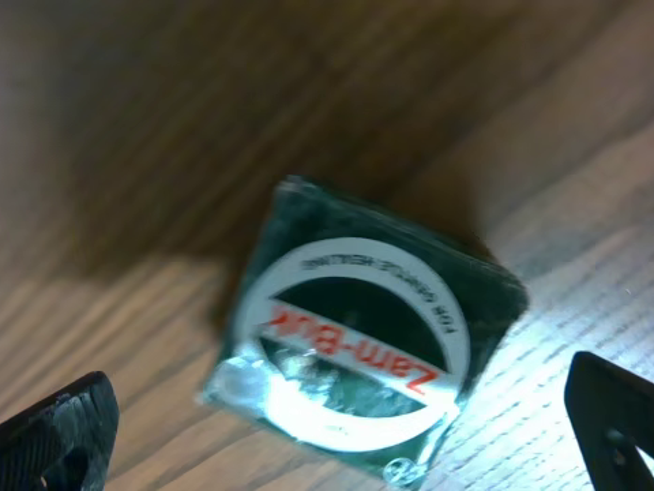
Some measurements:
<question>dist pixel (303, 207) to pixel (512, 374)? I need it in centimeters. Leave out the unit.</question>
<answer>8.2</answer>
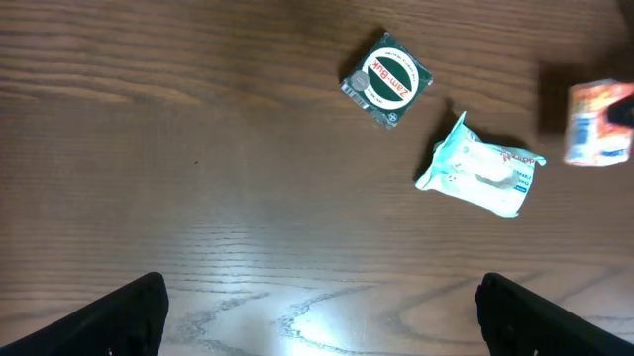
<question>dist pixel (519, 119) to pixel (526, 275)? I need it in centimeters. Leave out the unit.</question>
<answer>17.6</answer>
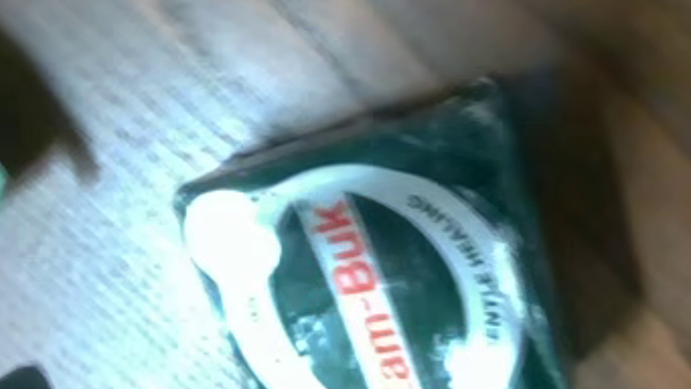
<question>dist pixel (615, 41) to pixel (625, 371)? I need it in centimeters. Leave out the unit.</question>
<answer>6.8</answer>
